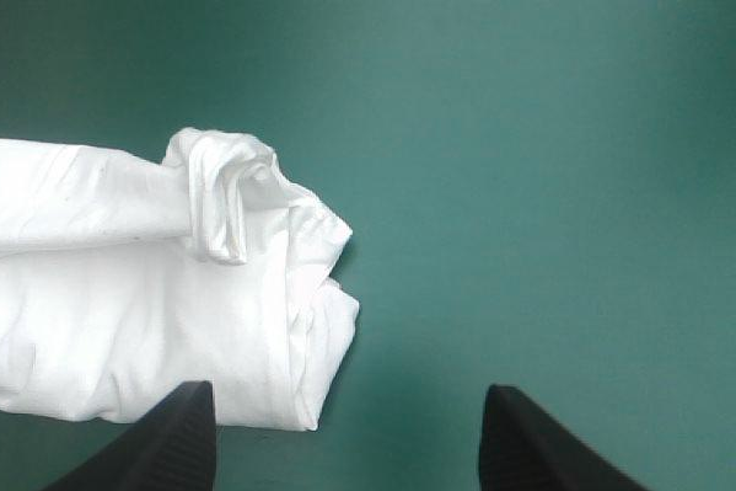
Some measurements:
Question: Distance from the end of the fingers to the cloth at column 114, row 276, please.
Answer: Approx. 24.1 cm.

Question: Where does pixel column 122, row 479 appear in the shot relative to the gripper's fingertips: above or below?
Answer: Below.

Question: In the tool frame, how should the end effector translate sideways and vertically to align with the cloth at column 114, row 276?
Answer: 12.4 cm left / 4.7 cm down.

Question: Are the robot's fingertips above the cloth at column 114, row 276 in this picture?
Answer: No.

